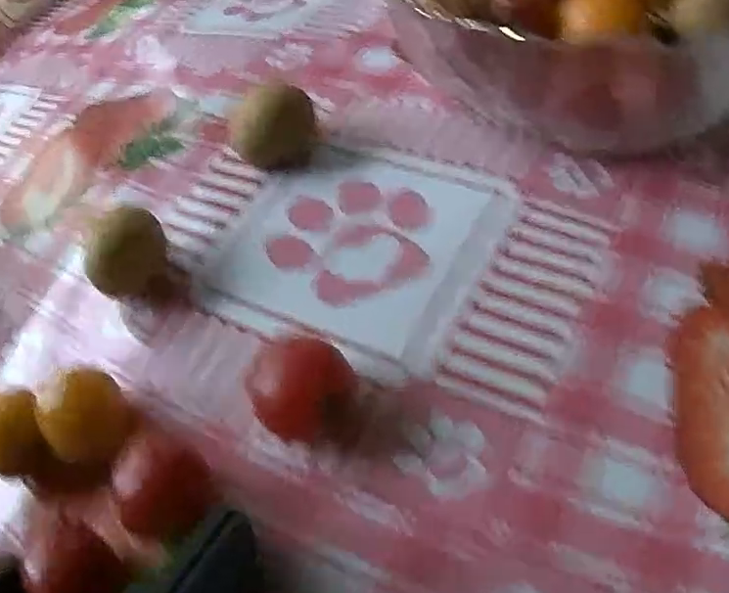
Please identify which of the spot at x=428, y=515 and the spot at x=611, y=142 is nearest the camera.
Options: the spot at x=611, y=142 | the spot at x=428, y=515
the spot at x=428, y=515
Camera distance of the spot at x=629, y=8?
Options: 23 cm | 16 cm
16 cm
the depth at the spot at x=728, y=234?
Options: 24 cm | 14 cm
14 cm
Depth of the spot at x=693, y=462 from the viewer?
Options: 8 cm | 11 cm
11 cm
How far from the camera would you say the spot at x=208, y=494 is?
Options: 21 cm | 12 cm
12 cm
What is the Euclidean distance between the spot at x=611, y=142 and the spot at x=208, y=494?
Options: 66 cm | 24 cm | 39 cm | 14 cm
14 cm
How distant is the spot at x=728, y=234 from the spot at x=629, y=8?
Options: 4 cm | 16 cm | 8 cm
8 cm
